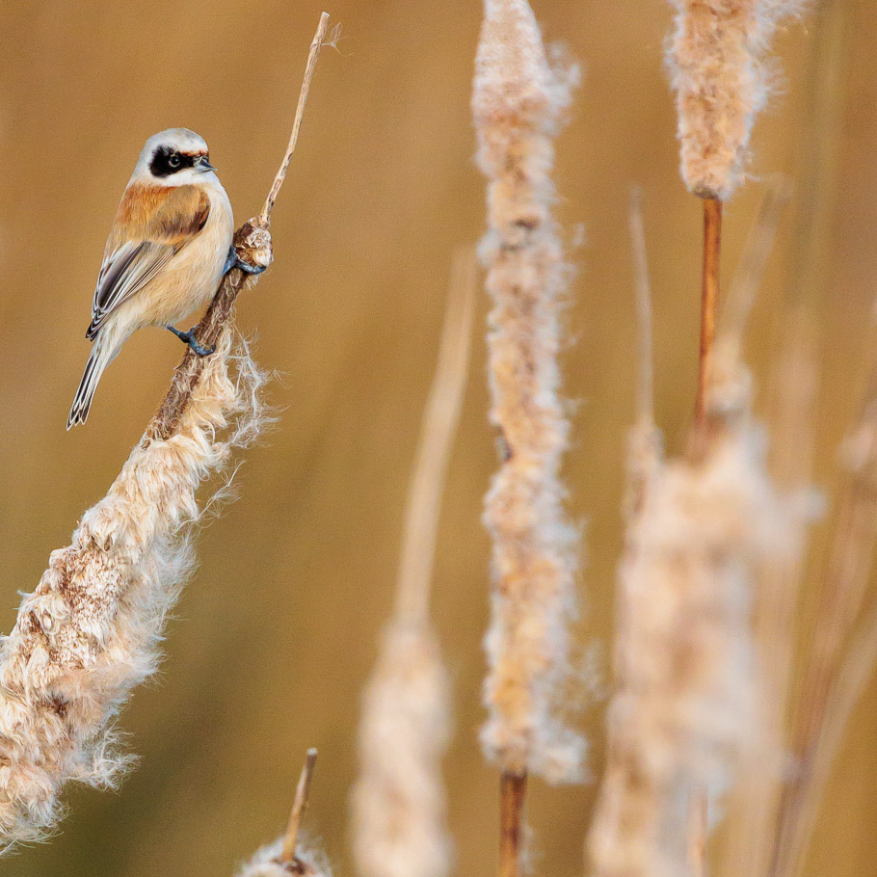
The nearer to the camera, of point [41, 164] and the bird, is the bird.
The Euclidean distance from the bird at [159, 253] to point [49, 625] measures 24 centimeters.
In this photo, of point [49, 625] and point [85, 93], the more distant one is point [85, 93].
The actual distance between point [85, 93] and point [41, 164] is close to 3 centimeters.
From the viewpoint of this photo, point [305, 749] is 60 centimeters away.
